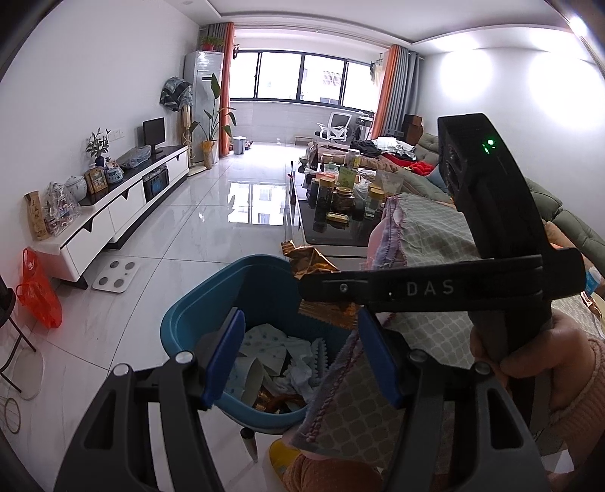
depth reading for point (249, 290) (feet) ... 1.1
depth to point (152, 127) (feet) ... 5.8
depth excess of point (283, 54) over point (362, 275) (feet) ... 10.9
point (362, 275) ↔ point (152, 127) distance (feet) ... 8.6
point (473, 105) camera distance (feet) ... 5.9
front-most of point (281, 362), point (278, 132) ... point (281, 362)
